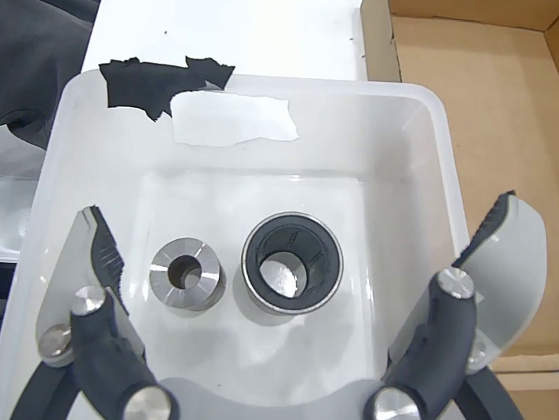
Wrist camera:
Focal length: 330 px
Prompt: Please work out how wide the metal cylindrical bearing at pixel [188, 279] is. [centimetres]
Response: 4.1 cm

Prompt: Depth of the metal cylindrical bearing at pixel [188, 279] from the viewer in centimetres?
Response: 18.9 cm

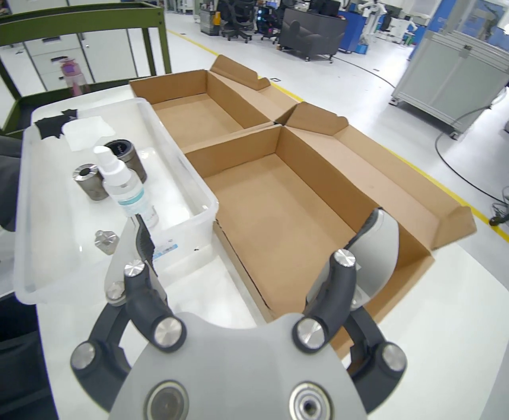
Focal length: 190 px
Prompt: Please work out how wide the bottle at pixel [122, 184] is. [centimetres]
Response: 4.1 cm

Prompt: Depth of the bottle at pixel [122, 184] from the viewer in centimetres?
Response: 22.2 cm

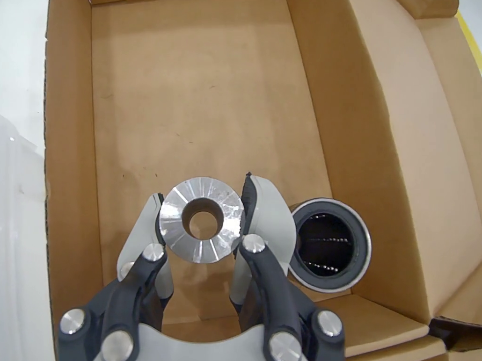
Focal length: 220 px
Prompt: Please work out how wide the large hollow bearing sleeve at pixel [199, 194] is. [centimetres]
Response: 3.9 cm

Prompt: Depth of the large hollow bearing sleeve at pixel [199, 194] from the viewer in centimetres?
Response: 10.9 cm

